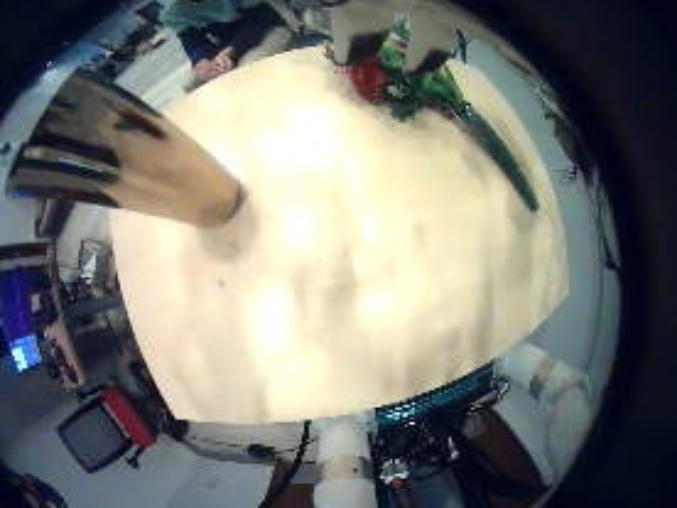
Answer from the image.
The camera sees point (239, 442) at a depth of 77 centimetres.
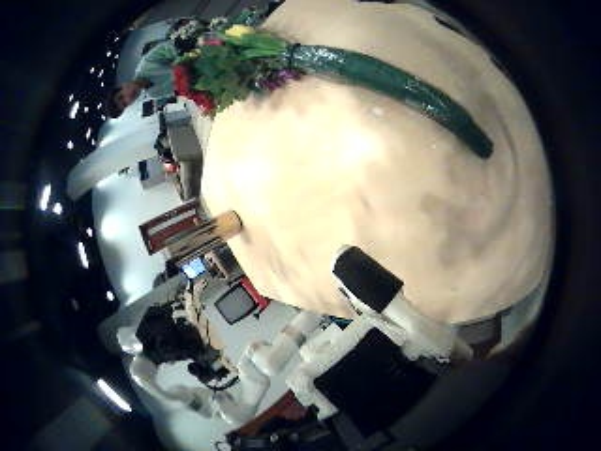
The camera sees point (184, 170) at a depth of 230 centimetres.
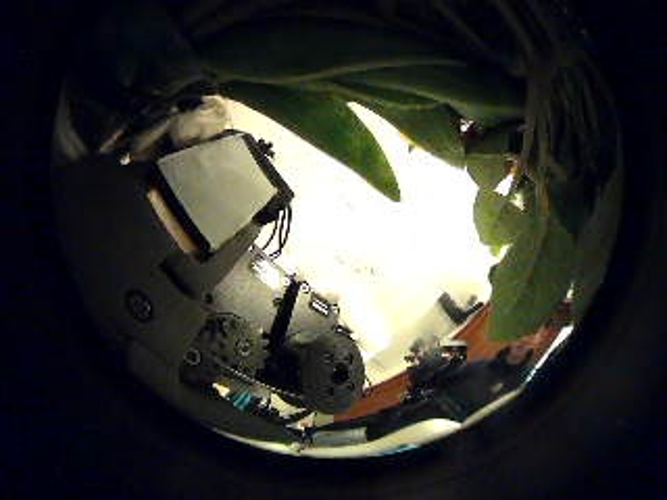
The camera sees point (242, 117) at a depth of 164 centimetres.
